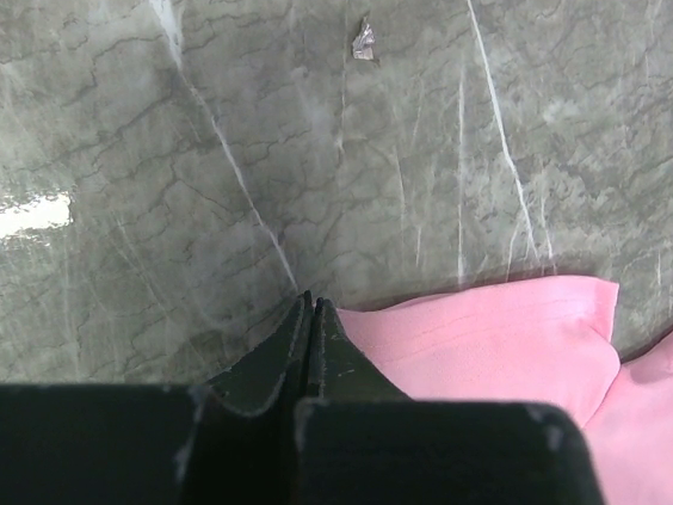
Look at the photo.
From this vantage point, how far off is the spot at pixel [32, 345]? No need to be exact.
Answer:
12 centimeters.
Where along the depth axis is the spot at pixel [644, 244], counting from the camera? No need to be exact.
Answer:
22 centimeters.
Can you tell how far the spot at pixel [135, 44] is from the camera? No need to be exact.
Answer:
12 centimeters.
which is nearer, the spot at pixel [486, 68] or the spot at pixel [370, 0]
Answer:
The spot at pixel [370, 0].
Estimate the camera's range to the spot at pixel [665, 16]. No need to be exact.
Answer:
20 centimeters.
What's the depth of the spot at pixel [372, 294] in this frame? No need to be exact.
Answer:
16 centimeters.
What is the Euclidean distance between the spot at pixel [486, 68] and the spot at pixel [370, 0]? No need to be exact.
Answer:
5 centimeters.
